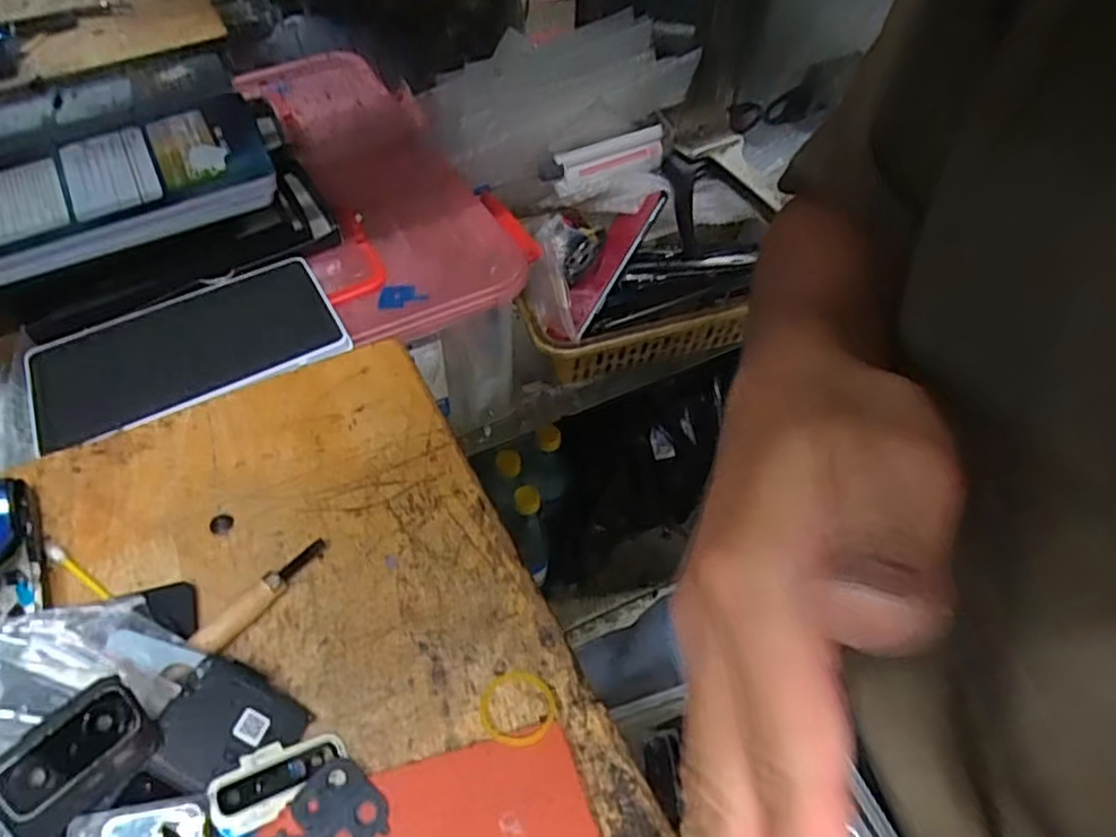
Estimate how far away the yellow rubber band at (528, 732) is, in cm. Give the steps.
Edge pixels: (479, 709), (558, 709)
Actual span ≈ 2.9 cm
Span in the image = 558 - 479 = 79 px
Focal length ≈ 720 px
Depth = focal length × actual span / span in the image = 720 × 2.9 / 79 = 26.4 cm
